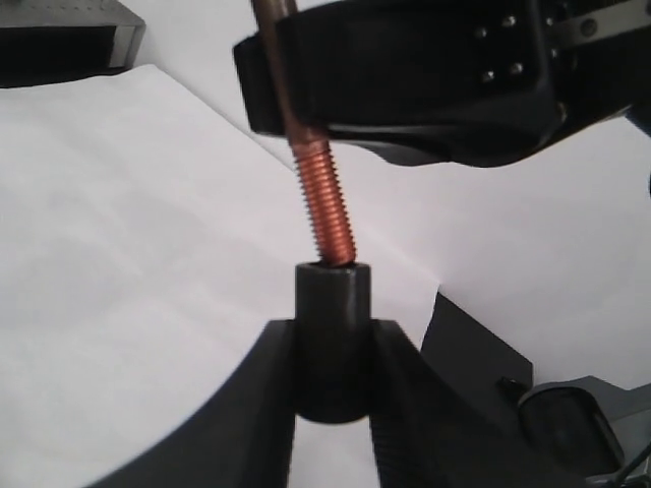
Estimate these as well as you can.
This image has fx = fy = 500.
As far as I can tell, the surface at (22, 95) is 59 cm from the camera.
The z-distance from the camera to the black cylindrical sleeve @ (332, 296) is 11 cm.
The extra depth of the surface at (87, 309) over the copper threaded bolt @ (322, 203) is 32 cm.
